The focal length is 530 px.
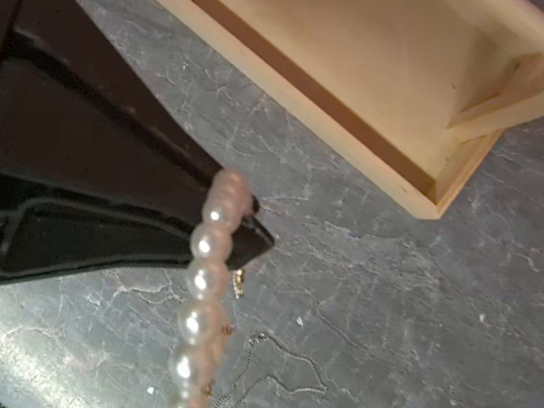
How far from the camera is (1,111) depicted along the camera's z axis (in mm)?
96

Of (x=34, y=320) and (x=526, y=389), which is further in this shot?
(x=526, y=389)

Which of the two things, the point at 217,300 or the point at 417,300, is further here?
the point at 417,300

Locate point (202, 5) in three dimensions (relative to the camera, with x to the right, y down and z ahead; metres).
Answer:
(-0.059, -0.151, 0.422)

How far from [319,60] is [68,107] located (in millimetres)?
348

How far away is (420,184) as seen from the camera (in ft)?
1.456

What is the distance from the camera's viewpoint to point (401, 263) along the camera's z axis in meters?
0.443

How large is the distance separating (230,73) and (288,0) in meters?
0.072

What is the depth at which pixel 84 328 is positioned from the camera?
40.1 cm

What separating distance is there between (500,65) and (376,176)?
0.446 ft

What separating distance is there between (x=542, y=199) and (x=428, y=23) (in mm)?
157

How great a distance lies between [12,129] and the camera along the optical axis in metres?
0.096

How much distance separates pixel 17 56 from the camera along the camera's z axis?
0.356ft

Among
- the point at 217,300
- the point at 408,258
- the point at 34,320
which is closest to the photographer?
the point at 217,300

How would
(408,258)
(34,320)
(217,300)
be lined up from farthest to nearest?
(408,258)
(34,320)
(217,300)

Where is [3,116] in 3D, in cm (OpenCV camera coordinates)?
(-5.2, -1.6, 9.6)

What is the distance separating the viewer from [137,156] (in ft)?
0.382

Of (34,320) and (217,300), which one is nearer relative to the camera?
(217,300)

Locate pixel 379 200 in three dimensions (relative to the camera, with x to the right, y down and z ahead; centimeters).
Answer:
(7.9, -0.4, 44.1)

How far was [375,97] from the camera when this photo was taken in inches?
17.37

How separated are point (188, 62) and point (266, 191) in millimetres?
115

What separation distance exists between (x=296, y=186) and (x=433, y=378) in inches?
6.77

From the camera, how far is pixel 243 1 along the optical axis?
0.427 metres
